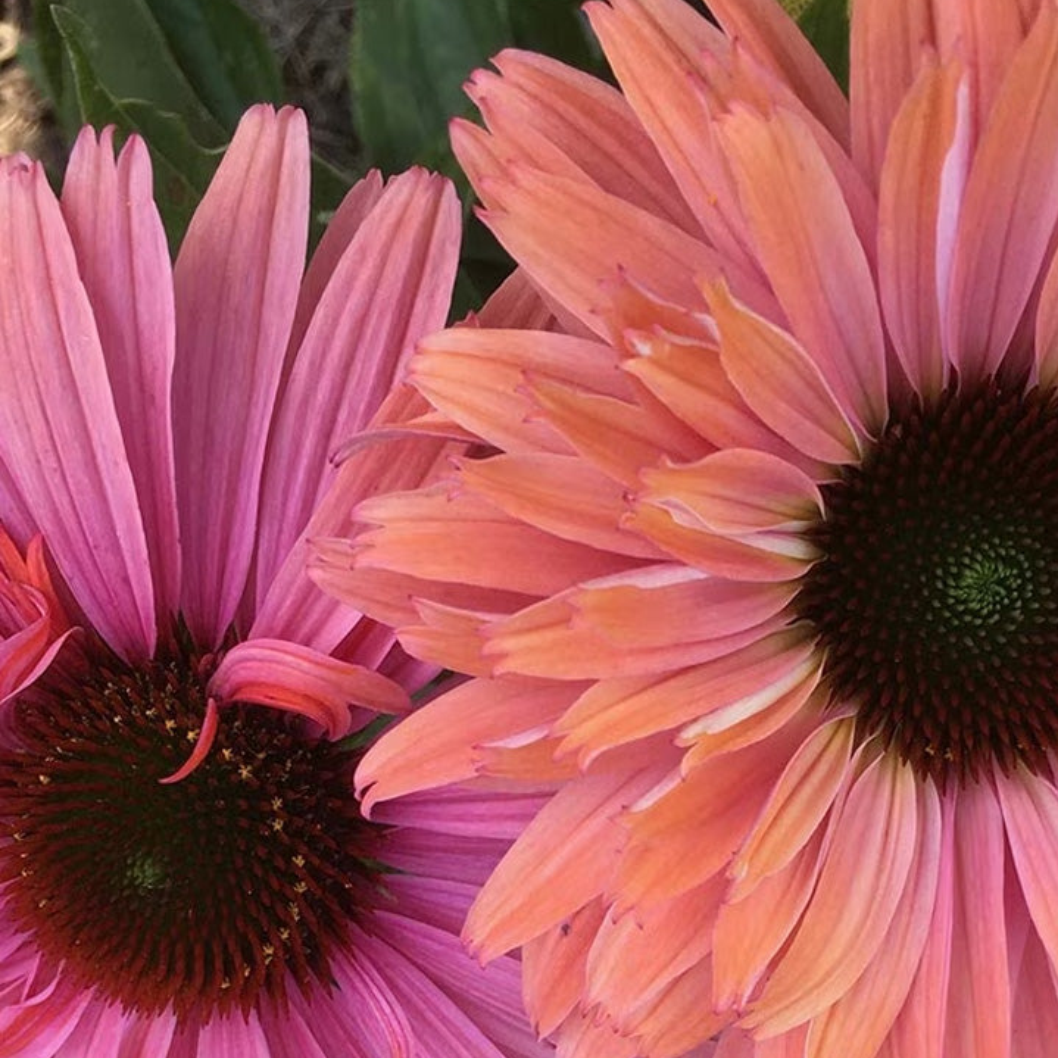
<question>How long is the pink petal at (236, 349) in reality? Report lengths in centimetres.</question>
<answer>about 4.3 cm</answer>
<question>From the camera, how far is the pink petal at (236, 349)? Report lengths in centimetres.</question>
<answer>about 18.4 cm</answer>
<question>Work out how far the peach colored petal at (980, 967) is from the camera's viewpoint. Report lengths in centimetres.</question>
<answer>about 18.2 cm</answer>
<question>Could you tell me how far apart the flower disc florets at (992, 579) and the peach colored petal at (980, 967) really are? Report lengths in centimetres.</question>
<answer>about 3.2 cm</answer>
